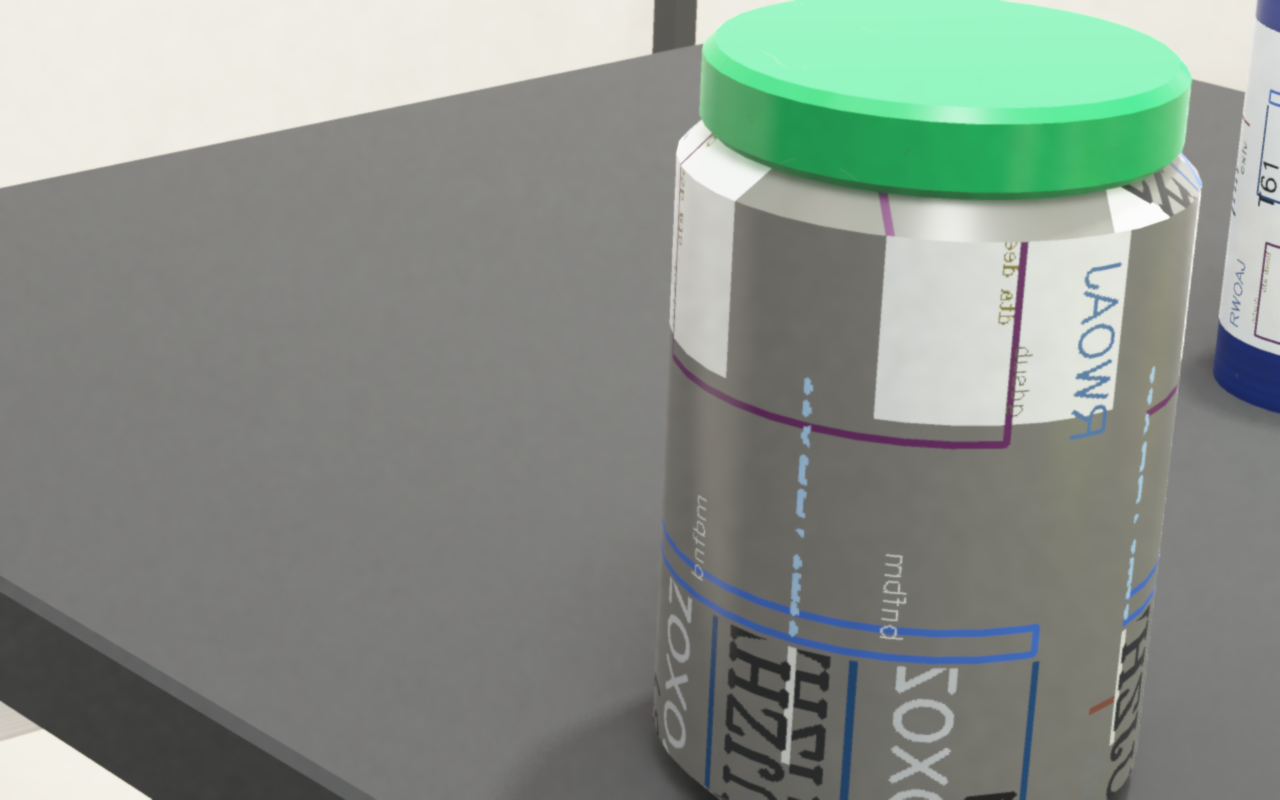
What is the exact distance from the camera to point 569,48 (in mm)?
3417

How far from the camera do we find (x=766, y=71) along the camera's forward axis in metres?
0.44

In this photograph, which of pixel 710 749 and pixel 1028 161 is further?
pixel 710 749

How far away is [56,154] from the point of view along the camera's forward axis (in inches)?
119.17

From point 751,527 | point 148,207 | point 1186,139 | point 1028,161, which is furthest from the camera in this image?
point 1186,139

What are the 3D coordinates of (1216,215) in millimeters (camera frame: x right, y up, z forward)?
(174, 56, 832)

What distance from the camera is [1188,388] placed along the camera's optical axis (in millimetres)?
692

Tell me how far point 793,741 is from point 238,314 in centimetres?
29.6

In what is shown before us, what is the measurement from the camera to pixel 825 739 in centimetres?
46.2

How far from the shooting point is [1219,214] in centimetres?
83.3

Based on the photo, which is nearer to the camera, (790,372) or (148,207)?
(790,372)

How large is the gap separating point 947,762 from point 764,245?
9.3 centimetres

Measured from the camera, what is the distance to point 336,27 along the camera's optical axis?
10.494ft

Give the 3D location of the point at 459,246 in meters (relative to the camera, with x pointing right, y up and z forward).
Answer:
(-0.051, 0.043, 0.778)

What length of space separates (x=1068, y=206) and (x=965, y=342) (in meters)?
0.03

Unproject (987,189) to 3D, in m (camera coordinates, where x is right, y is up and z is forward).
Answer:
(0.054, 0.033, 0.428)

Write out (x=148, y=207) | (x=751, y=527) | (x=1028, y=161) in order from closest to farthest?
(x=1028, y=161) < (x=751, y=527) < (x=148, y=207)

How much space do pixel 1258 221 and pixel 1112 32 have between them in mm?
208

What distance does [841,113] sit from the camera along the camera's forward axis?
428 millimetres

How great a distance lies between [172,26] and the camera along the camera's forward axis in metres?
3.07

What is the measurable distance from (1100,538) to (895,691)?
0.04 meters

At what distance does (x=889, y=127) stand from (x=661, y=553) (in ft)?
0.33
